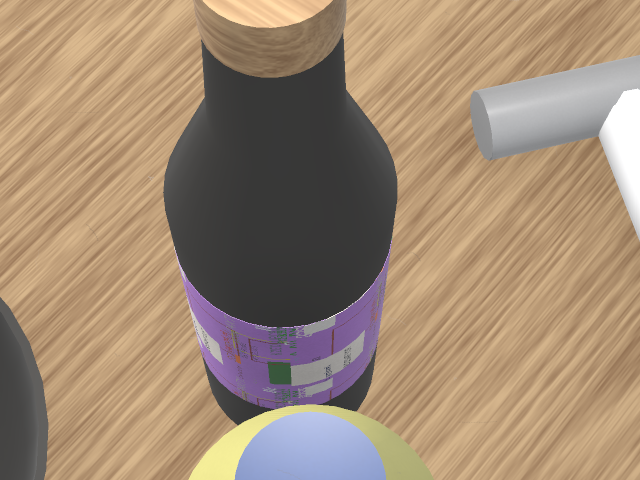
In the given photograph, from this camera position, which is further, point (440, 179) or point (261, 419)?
point (440, 179)

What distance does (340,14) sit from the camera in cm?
23.5

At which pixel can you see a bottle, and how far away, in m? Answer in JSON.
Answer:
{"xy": [281, 210], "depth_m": 0.281}

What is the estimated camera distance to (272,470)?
242mm

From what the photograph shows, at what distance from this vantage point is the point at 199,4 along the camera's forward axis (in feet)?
0.752

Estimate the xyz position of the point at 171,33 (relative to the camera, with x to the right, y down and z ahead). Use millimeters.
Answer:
(-60, -84, 497)

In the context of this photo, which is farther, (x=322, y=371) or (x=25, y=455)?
(x=25, y=455)

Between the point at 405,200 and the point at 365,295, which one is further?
the point at 405,200

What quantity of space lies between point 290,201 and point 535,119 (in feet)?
0.649

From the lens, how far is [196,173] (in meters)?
0.288

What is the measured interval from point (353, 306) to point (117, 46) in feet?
0.698

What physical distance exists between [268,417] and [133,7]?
0.256 metres

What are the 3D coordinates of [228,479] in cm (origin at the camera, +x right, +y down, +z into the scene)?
(-2.0, 5.3, 27.4)

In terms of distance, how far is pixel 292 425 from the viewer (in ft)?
0.807

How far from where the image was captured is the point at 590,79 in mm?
458

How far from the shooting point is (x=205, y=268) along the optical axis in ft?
0.997

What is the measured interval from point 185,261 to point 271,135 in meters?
0.067

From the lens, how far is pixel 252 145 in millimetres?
264
